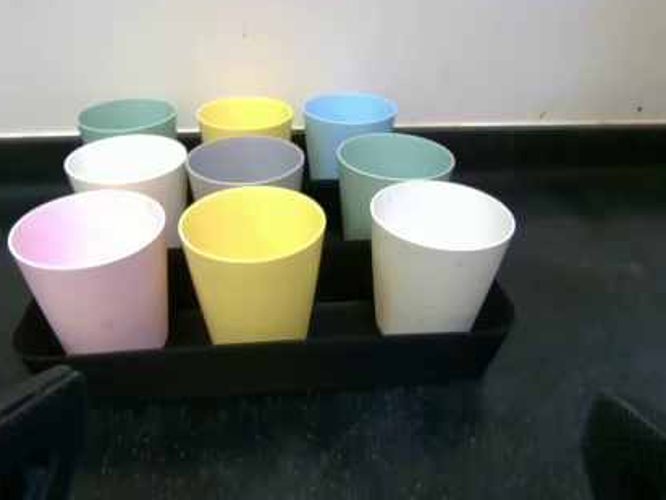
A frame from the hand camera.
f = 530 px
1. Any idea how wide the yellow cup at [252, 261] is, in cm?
Somewhere near 6.3 cm.
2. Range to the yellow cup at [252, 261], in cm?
Looks like 23.2 cm.
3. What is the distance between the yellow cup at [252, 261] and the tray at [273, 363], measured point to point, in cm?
About 6.3 cm.
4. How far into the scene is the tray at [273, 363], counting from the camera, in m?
Looks like 0.267 m.
